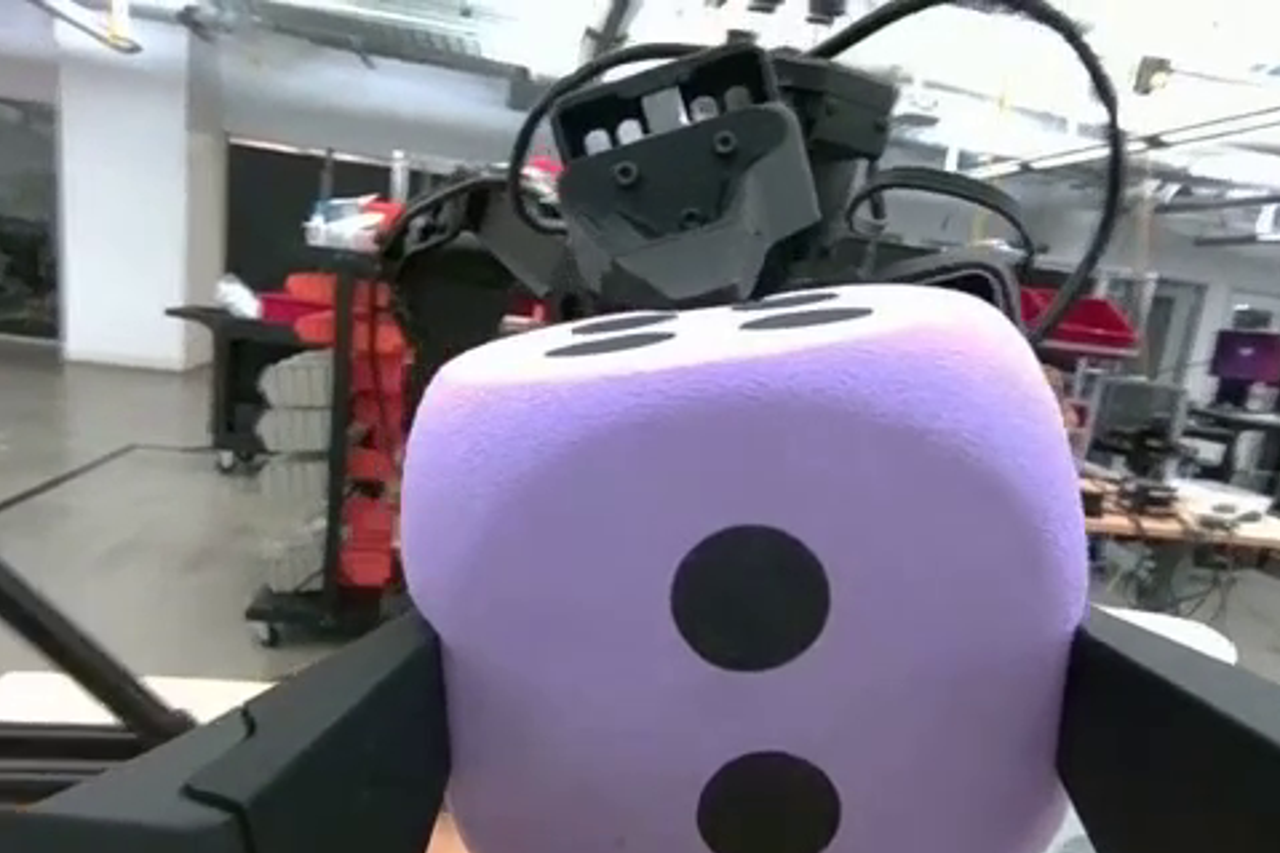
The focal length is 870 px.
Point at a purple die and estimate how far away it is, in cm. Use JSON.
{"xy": [744, 530], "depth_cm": 8.8}
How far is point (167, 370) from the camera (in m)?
5.314
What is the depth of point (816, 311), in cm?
9.8
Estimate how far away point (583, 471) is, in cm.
8.7
